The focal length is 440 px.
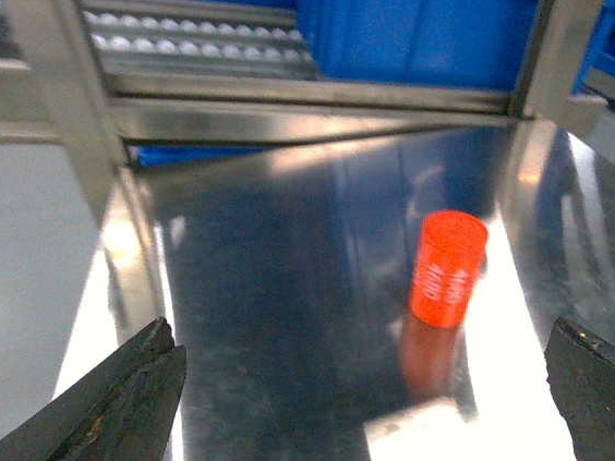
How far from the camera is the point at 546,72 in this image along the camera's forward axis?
1.977 ft

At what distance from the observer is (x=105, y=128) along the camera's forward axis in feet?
1.756

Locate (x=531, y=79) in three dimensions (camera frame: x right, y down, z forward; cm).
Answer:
(31.8, -21.6, 61.2)

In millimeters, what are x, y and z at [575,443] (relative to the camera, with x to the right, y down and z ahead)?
(56, 45, 89)

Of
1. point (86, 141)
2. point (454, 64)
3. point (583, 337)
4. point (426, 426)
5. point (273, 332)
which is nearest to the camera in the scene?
point (583, 337)

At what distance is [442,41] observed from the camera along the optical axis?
2.117 feet

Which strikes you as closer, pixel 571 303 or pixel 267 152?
pixel 571 303

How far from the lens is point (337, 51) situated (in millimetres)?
638

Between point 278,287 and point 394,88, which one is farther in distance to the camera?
point 394,88

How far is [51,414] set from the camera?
71 millimetres

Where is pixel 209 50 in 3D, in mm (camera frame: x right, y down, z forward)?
(-171, -316, 776)

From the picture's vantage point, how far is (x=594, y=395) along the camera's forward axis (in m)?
0.082

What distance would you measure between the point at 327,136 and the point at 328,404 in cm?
40.5

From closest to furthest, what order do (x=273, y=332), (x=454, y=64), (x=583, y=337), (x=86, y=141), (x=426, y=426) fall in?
(x=583, y=337)
(x=426, y=426)
(x=273, y=332)
(x=86, y=141)
(x=454, y=64)

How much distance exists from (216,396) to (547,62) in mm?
601

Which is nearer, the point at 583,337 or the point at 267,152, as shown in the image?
the point at 583,337

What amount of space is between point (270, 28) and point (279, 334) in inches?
31.60

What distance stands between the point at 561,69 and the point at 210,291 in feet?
1.854

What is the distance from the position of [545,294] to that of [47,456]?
39.9cm

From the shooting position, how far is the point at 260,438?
0.281m

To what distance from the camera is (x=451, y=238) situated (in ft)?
1.002

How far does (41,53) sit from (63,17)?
4.5cm

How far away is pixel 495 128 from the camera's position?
634mm
